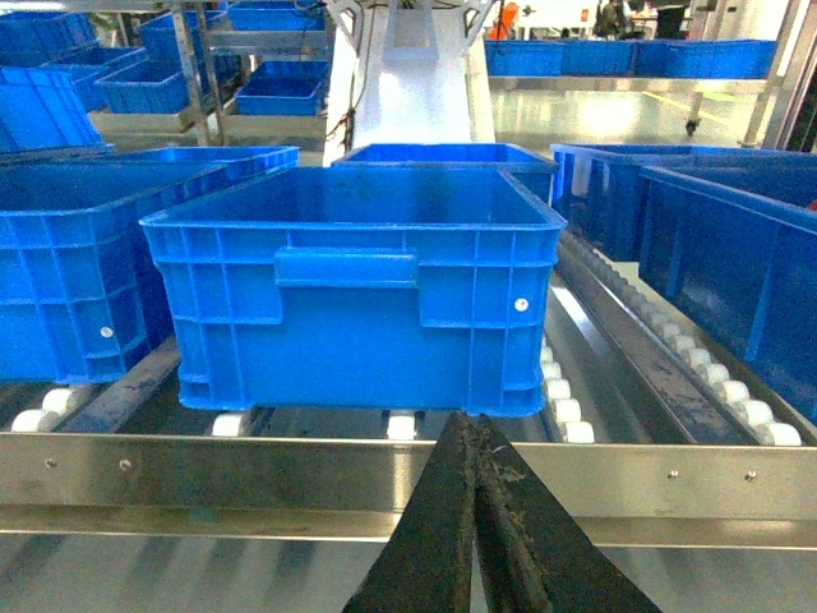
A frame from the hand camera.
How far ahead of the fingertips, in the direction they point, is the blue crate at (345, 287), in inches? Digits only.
10.5

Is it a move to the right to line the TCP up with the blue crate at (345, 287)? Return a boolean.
False

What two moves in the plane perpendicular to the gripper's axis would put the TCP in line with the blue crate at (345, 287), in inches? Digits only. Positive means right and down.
(-2.6, 4.1)

